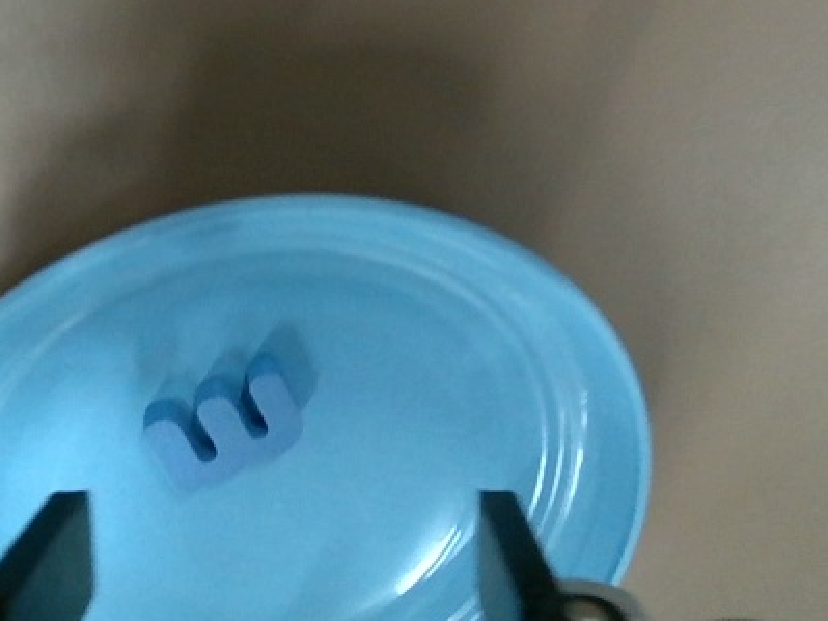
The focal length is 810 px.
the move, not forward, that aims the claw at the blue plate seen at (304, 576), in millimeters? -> 1 mm to the right and 45 mm down should do it.
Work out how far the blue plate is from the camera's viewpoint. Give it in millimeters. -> Roughly 227 mm.
